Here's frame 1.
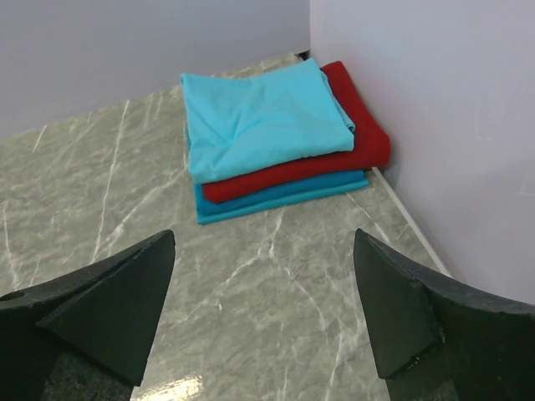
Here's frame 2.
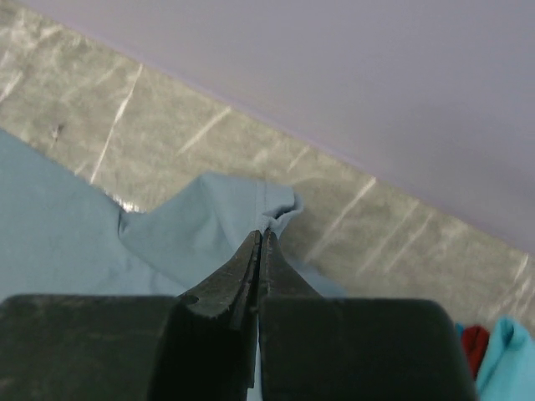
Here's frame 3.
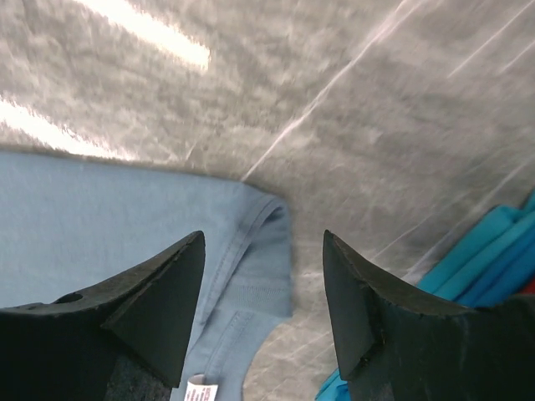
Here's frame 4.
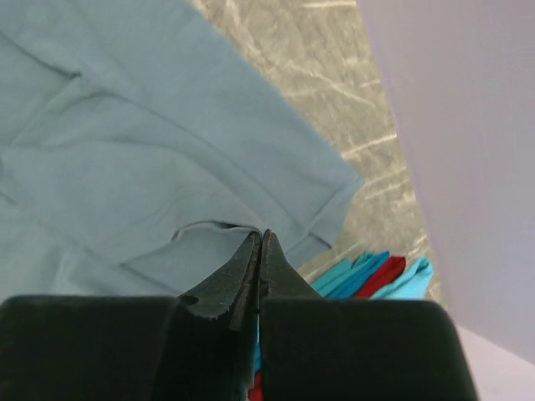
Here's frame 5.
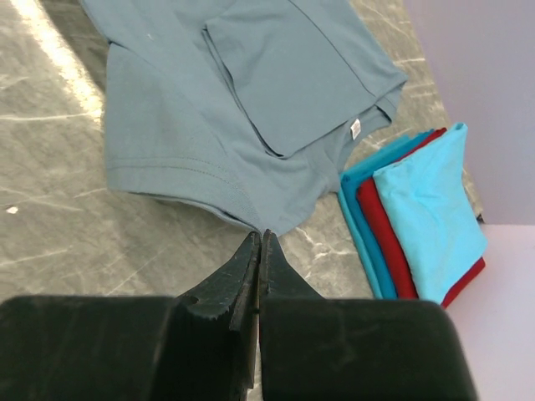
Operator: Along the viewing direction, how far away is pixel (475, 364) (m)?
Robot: Maybe 0.434 m.
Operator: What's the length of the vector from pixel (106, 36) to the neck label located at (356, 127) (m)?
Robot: 0.329 m or so.
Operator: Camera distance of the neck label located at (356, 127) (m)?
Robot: About 0.476 m from the camera.
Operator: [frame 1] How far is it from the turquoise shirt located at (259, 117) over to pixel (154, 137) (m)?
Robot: Roughly 0.204 m.
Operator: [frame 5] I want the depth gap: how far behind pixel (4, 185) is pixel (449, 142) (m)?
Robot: Roughly 0.203 m.
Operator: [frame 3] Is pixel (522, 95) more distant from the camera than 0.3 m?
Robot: no
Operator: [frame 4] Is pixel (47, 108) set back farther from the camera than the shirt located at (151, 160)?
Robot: no
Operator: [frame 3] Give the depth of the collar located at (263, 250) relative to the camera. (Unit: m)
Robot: Somewhere near 0.195 m.
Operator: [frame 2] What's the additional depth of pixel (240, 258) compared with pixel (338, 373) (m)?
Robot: About 0.080 m.
